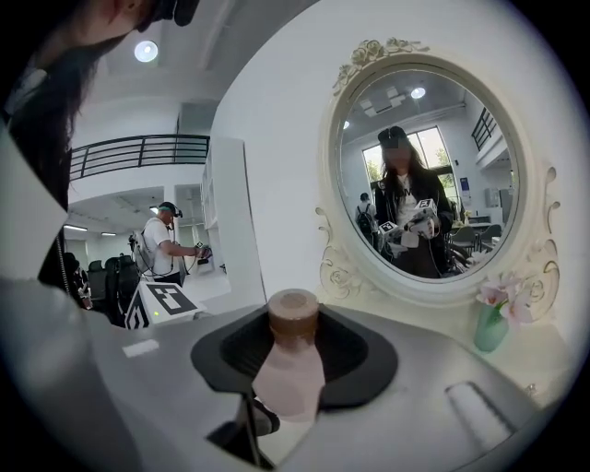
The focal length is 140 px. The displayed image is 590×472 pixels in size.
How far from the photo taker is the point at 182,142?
2.345m

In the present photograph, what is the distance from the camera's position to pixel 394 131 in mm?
269

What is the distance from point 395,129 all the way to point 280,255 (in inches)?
27.47

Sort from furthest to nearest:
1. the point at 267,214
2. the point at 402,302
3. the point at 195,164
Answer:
the point at 195,164 → the point at 267,214 → the point at 402,302

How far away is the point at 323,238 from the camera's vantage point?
0.459 meters

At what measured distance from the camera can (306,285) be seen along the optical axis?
1.921ft

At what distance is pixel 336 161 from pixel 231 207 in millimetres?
774

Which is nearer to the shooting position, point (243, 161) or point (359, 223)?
point (359, 223)

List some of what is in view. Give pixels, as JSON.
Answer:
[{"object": "small container", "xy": [288, 378]}]

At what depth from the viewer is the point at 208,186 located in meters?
1.043

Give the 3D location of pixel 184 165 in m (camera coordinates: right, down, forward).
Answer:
(-2.352, -1.471, 2.325)

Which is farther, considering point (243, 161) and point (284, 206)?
point (243, 161)

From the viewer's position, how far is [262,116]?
68.8 centimetres

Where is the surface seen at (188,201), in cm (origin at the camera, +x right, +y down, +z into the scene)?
(-258.1, -80.0, 283.9)

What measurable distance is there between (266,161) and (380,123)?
59.0 cm

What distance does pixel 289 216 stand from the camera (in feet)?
2.025

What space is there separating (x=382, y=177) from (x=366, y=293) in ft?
1.058

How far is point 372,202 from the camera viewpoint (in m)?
0.344
